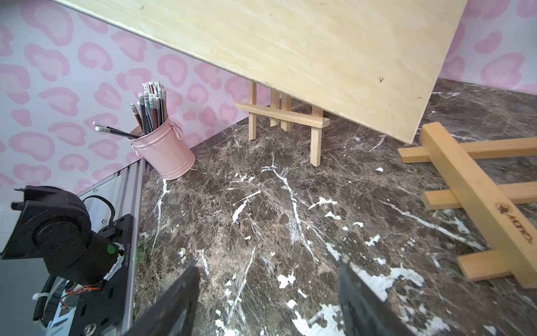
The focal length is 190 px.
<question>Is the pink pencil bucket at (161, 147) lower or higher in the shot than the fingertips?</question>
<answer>higher</answer>
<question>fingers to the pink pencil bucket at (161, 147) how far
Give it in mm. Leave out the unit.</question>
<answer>386</answer>
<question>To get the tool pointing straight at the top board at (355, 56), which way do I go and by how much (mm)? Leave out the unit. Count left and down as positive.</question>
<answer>(-102, -99)</answer>
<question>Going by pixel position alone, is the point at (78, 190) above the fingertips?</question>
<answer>yes</answer>
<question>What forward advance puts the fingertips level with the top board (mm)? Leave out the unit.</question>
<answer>191</answer>
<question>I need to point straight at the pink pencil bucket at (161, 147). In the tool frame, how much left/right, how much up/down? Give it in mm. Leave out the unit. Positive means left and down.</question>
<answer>(226, 52)</answer>
